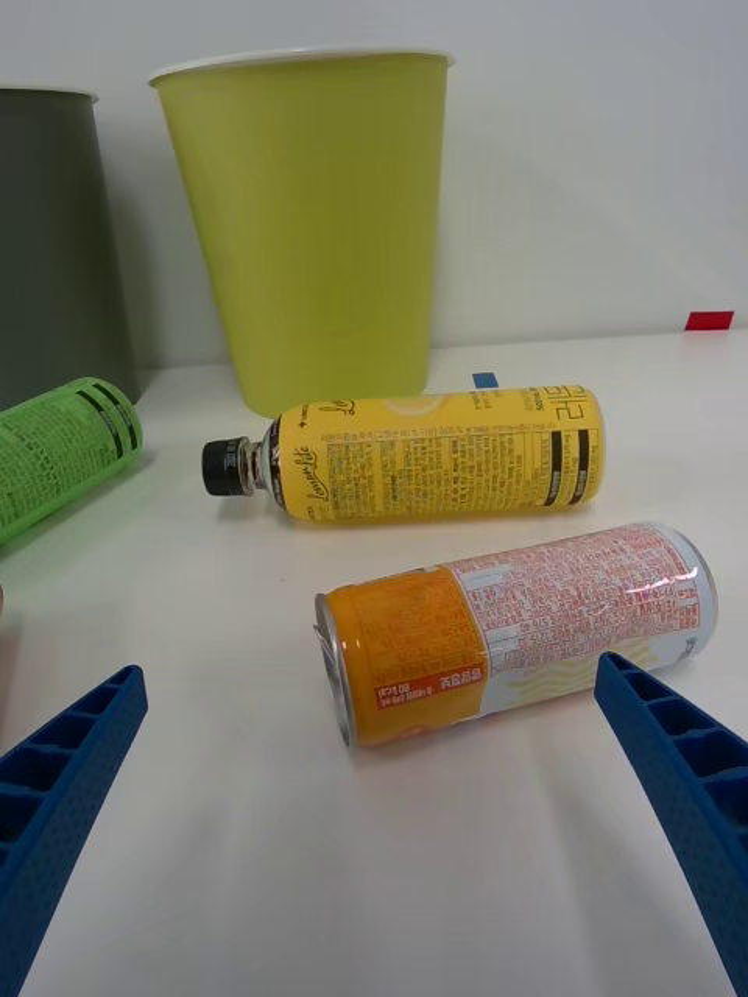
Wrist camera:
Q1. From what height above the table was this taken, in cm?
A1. 18.1 cm

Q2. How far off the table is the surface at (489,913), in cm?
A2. 0.0 cm

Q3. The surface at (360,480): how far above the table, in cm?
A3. 3.6 cm

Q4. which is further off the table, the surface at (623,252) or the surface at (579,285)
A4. the surface at (623,252)

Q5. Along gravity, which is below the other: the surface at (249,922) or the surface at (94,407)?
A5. the surface at (249,922)

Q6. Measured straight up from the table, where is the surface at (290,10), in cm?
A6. 27.6 cm

